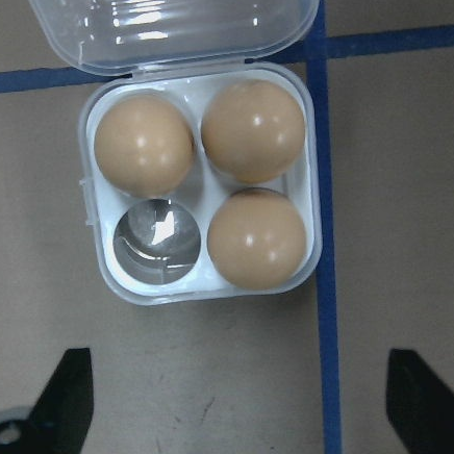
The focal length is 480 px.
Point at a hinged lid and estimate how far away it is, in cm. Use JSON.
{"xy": [118, 14], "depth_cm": 23.4}
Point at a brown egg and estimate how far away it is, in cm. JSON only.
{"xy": [256, 235], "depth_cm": 19.4}
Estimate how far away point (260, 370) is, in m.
0.269
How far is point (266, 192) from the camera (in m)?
0.208
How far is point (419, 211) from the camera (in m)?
0.249
